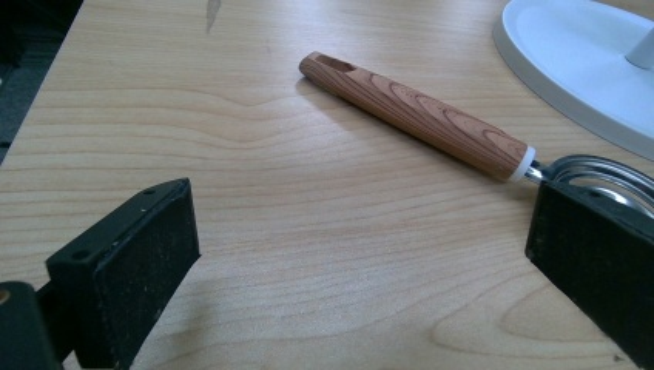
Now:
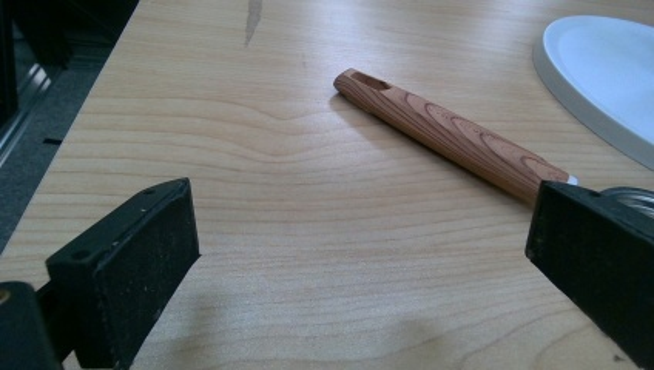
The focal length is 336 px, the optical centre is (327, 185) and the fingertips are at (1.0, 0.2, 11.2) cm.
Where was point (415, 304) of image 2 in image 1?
[387, 277]
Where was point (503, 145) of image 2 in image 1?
[466, 120]
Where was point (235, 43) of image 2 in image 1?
[196, 30]
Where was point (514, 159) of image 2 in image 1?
[476, 133]
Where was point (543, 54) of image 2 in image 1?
[503, 33]
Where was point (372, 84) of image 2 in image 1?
[337, 66]
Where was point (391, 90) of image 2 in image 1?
[355, 71]
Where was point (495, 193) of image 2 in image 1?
[460, 167]
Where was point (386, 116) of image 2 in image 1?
[352, 97]
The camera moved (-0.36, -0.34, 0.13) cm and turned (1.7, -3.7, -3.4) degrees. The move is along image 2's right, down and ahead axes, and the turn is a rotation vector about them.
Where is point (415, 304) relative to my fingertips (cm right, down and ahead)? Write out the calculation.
Match in image 1: (387, 277)
Lens distortion: small
With the camera's turn undone = (387, 277) rotated by (-1.7, 3.7, 3.4) degrees = (404, 293)
Shift in x = 404 - 415 = -11 px
Pixels from centre = 404 - 327 = 77 px
Depth = (focal length * move right - pixels from centre * move ahead) / shift = (336 * (-0.36) - 77 * 0.13) / (-11) = (-120.96 - 10.01) / (-11) = -130.97 / (-11) = 11.9 cm
Right of the camera = (x - centre x) * depth / focal length = (415 - 327) * 11.9 / 336 = 3.1 cm
Down from the camera = (y - centre y) * depth / focal length = (304 - 185) * 11.9 / 336 = 4.2 cm
From the fingertips = (right, down, depth) - fingertips = (3.1, 4.2, 11.9) - (1.0, 0.2, 11.2) = (2.1, 4.0, 0.7) cm
Between the fingers? no
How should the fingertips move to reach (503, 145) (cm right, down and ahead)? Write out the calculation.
Match in image 1: (466, 120)
Lens distortion: small
With the camera's turn undone = (466, 120) rotated by (-1.7, 3.7, 3.4) degrees = (495, 138)
Shift in x = 495 - 503 = -8 px, too small to triangulate
Estimated depth ~ 14.8 cm
Right of the camera = (x - centre x) * depth / focal length = (503 - 327) * 14.8 / 336 = 7.8 cm
Down from the camera = (y - centre y) * depth / focal length = (145 - 185) * 14.8 / 336 = -1.8 cm
From the fingertips = (right, down, depth) - fingertips = (7.8, -1.8, 14.8) - (1.0, 0.2, 11.2) = (6.8, -2.0, 3.6) cm
Between the fingers? no
